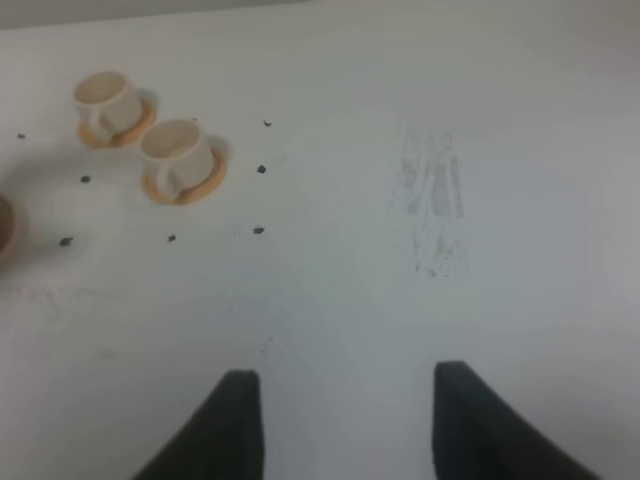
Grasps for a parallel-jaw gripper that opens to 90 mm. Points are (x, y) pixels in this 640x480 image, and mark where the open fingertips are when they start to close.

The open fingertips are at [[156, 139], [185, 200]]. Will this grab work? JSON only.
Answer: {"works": true}

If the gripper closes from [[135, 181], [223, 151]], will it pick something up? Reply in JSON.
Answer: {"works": true}

